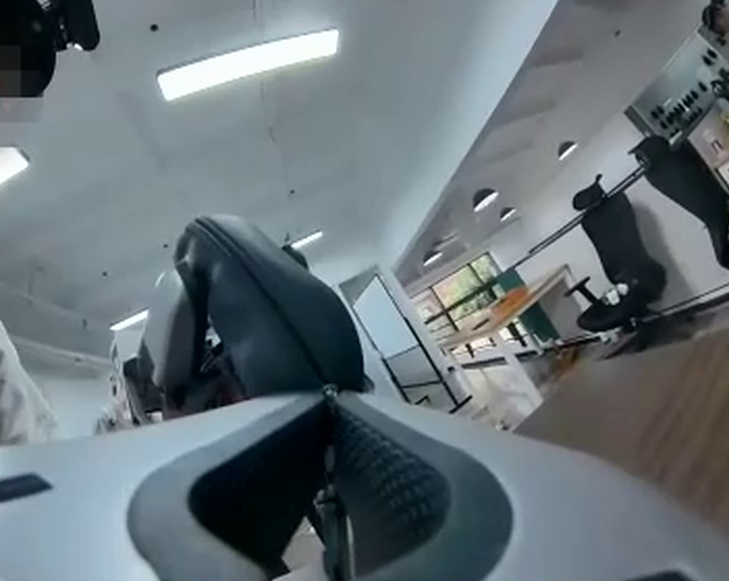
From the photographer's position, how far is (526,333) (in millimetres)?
3319

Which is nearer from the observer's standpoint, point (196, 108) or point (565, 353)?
point (196, 108)

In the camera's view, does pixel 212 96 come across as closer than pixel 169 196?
Yes

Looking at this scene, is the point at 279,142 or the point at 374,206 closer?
the point at 279,142

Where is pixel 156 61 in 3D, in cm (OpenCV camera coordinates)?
(-165.4, -179.1, 175.6)

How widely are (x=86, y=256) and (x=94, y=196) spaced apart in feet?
3.908

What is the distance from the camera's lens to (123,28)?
1362 millimetres

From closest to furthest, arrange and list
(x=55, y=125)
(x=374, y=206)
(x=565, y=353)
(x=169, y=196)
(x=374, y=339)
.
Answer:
(x=55, y=125) → (x=565, y=353) → (x=169, y=196) → (x=374, y=339) → (x=374, y=206)

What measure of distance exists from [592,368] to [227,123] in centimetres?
345.6

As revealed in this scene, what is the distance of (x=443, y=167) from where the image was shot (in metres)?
3.264

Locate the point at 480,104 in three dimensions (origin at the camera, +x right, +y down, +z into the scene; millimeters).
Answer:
(1062, -1595, 2384)

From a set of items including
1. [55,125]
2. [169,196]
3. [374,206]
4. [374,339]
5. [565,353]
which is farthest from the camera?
[374,206]

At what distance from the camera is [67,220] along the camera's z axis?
8.561 feet

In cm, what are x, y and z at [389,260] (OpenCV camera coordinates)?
(46.2, -54.7, 573.9)

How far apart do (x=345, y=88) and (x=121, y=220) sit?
3205mm

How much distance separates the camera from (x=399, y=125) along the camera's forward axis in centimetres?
347.5

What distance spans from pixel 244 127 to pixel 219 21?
125.5cm

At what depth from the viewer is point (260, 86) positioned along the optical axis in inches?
100.61

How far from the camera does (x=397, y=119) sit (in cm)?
342.9

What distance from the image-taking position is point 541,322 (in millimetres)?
3027

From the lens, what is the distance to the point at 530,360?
3.391 metres

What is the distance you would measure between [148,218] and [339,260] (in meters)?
3.256

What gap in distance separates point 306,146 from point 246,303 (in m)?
4.148
